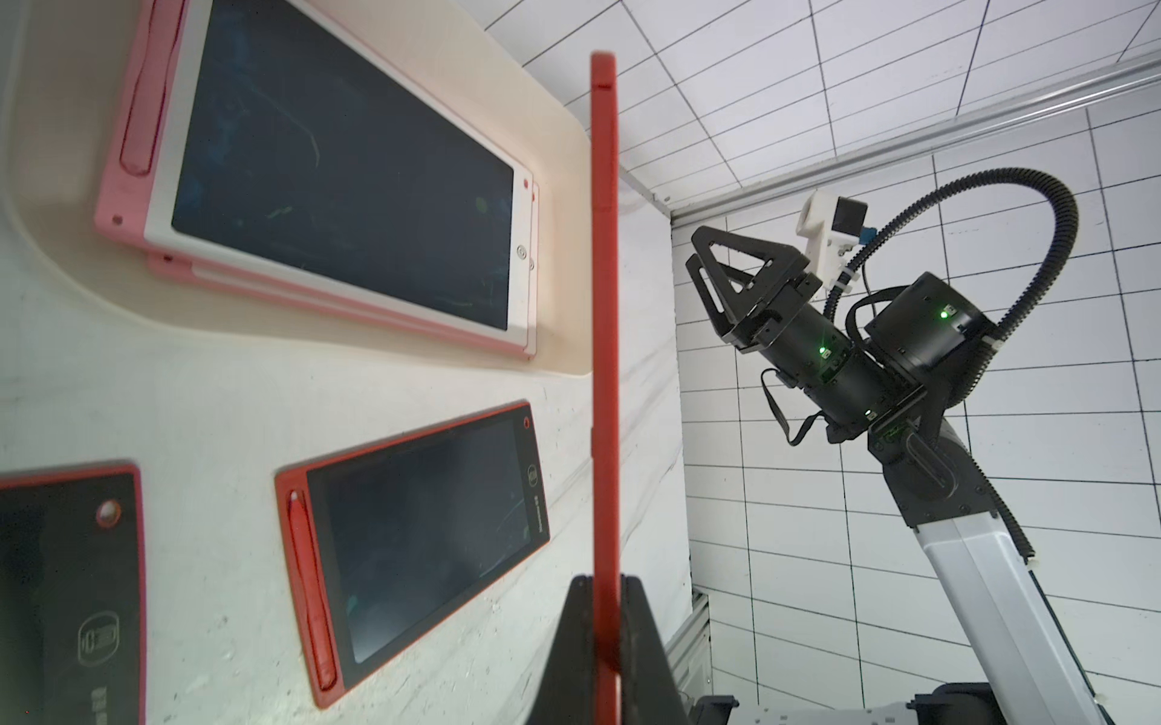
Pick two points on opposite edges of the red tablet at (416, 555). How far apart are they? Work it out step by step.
Physical size ≈ 23.0 cm
Edges: (291, 592), (547, 517)
Size in pixels = √((547 − 291)² + (592 − 517)²) = 267 px
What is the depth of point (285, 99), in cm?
25.6
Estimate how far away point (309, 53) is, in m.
0.271
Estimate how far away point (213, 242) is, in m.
0.222
